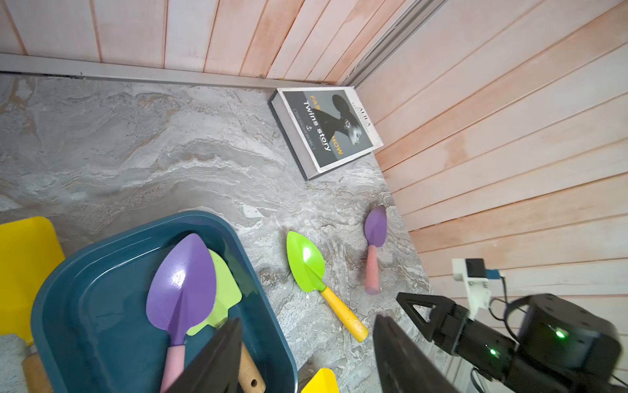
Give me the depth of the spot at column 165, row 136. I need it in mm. Roughly 309 mm.
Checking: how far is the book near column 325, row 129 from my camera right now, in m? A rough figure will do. Roughly 0.46 m.
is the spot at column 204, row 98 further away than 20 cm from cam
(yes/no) Yes.
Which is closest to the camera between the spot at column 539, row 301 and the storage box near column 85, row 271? The storage box near column 85, row 271.
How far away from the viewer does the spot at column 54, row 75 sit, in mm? Roughly 259 mm.
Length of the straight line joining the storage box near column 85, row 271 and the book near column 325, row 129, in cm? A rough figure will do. Roughly 41 cm.
